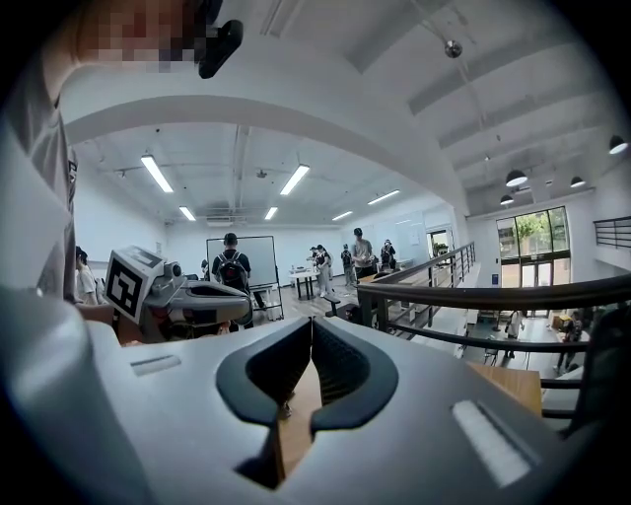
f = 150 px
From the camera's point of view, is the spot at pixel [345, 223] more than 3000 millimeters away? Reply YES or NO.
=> YES
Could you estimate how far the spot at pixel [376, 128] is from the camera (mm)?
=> 1222
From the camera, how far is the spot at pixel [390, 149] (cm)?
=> 129.9
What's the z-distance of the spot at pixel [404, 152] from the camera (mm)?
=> 1500
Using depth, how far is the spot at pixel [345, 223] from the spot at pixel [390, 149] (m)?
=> 5.076
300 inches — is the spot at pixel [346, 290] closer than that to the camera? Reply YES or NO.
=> YES
